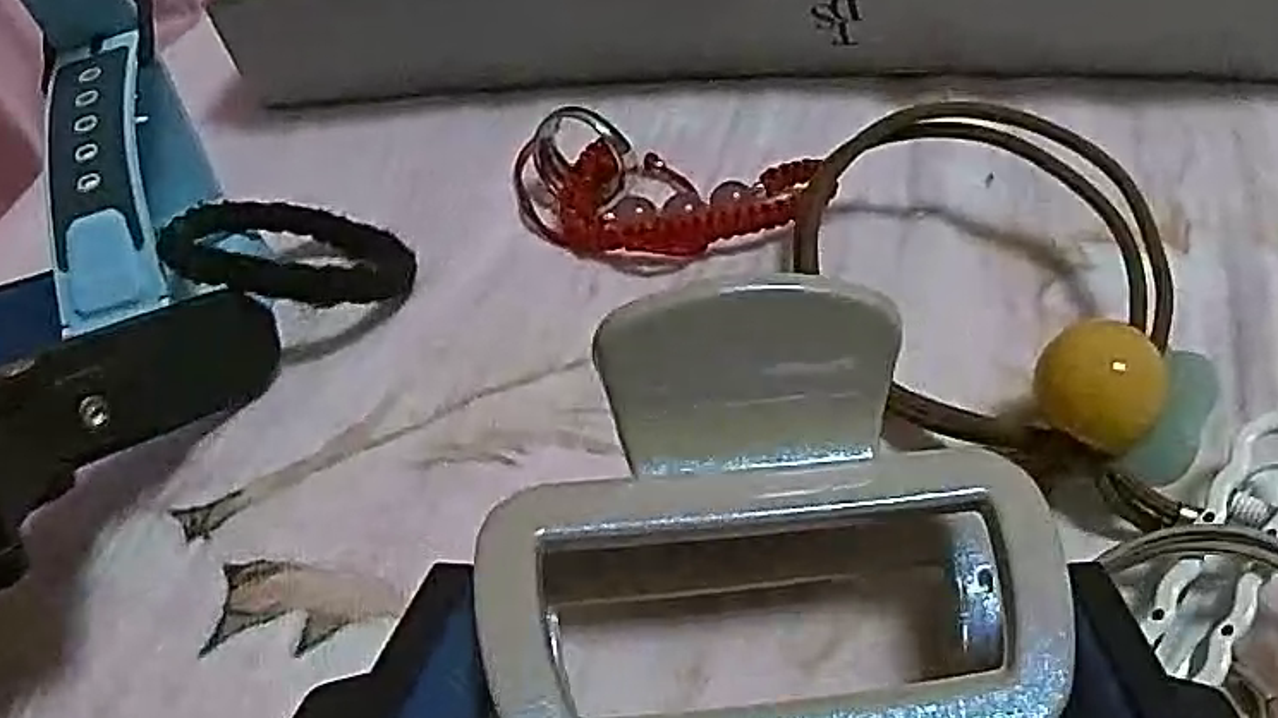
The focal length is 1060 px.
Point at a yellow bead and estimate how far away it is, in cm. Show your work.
Pixel: (1096, 375)
Edges: (1073, 439), (1130, 325)
Span in the image = sqrt((1130 - 1073)**2 + (439 - 325)**2) = 127 px
True span ~ 1.6 cm
Depth = focal length * true span / span in the image = 1060 * 1.6 / 127 = 13.4 cm
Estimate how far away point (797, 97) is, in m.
0.203
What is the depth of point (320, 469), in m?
0.144
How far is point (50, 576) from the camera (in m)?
0.138
